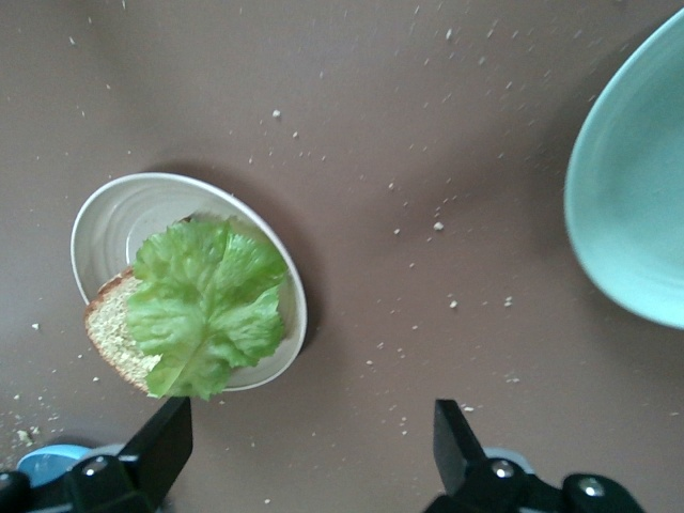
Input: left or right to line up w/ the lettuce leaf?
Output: Left
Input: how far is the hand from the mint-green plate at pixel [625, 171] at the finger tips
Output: 21.5 cm
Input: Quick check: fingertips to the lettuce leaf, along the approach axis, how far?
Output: 13.4 cm
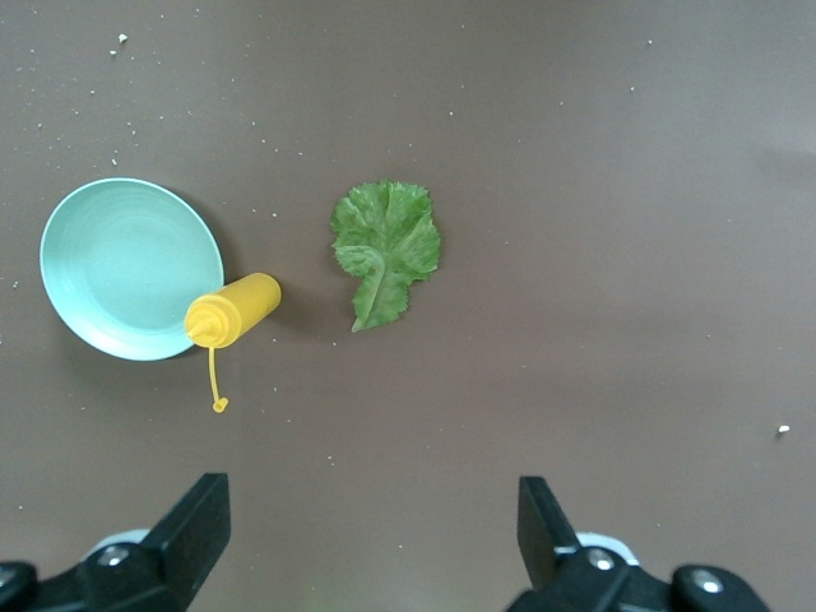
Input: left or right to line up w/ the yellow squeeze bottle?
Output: Left
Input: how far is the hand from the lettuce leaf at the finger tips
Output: 38.9 cm
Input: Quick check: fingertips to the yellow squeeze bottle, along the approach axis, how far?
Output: 24.7 cm
